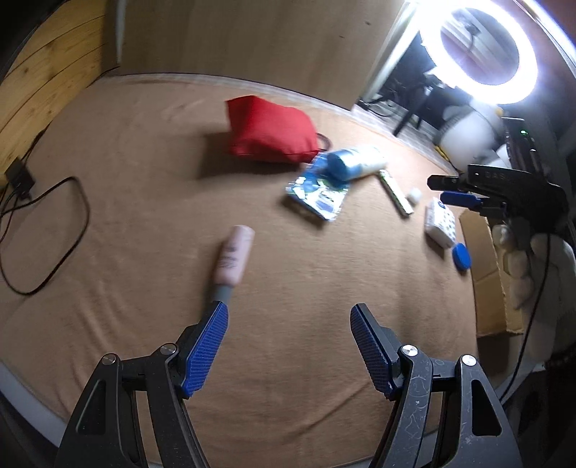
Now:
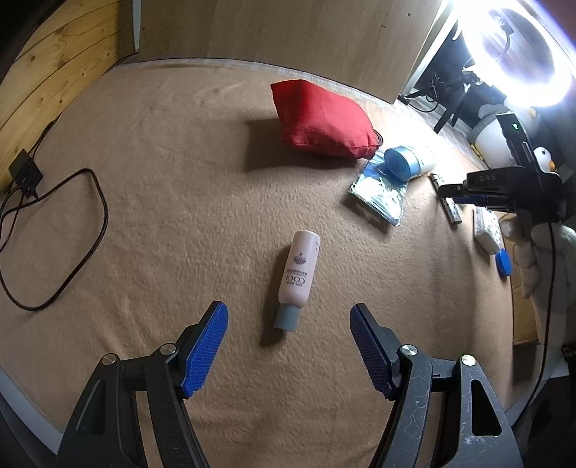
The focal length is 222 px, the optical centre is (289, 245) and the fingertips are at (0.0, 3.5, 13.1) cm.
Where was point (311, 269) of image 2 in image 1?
[242, 256]
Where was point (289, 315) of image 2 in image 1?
[222, 293]
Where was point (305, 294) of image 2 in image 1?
[235, 276]
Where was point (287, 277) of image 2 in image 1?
[220, 262]
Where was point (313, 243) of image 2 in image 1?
[245, 235]
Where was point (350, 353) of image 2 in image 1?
[280, 331]
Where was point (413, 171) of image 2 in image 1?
[353, 172]
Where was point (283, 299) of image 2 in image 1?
[216, 280]
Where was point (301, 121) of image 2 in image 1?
[244, 134]
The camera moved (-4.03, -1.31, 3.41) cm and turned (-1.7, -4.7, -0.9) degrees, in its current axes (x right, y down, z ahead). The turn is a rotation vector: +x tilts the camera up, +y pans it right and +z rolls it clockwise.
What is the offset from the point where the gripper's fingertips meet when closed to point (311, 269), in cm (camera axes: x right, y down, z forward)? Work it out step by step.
Match in image 1: (242, 256)
Lens distortion: small
Corrected for the turn = (242, 256) rotated by (1.7, 4.7, 0.9) degrees = (261, 249)
Parallax in x = 261 - 311 = -50 px
Pixels from centre = 261 - 289 = -28 px
Depth = (focal length × move right - pixels from centre × move ahead) / parallax = (222 × (-4.03) - (-28) × 3.41) / (-50) = (-894.66 - (-95.48)) / (-50) = -799.18 / (-50) = 16.0 cm
Right of the camera = (x - centre x) × depth / focal length = (311 - 289) × 16.0 / 222 = 1.6 cm
Down from the camera = (y - centre y) × depth / focal length = (269 - 245) × 16.0 / 222 = 1.7 cm
Offset = (right, down, depth) - fingertips = (1.6, 1.7, 16.0) - (0.0, 3.5, 13.1) = (1.6, -1.8, 2.9) cm
Between the fingers? no
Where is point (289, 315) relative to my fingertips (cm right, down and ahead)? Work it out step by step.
Match in image 1: (222, 293)
Lens distortion: too large to triangulate
Depth ≈ 14.0 cm
Right of the camera ≈ 0.0 cm
Down from the camera ≈ 4.6 cm
Offset = (right, down, depth) - fingertips = (0.0, 4.6, 14.0) - (0.0, 3.5, 13.1) = (0.0, 1.1, 0.9) cm
Between the fingers? maybe
